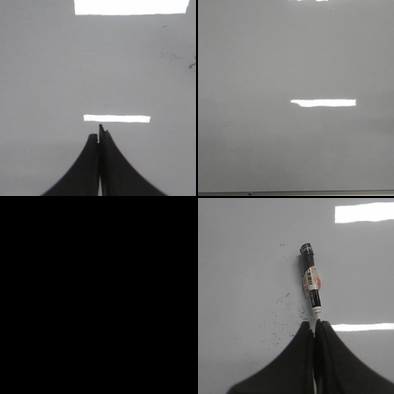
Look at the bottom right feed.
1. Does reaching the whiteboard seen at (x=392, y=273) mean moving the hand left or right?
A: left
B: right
B
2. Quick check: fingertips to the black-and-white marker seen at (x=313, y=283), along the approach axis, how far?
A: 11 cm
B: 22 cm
B
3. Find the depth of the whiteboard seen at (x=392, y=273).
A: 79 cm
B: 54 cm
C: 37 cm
C
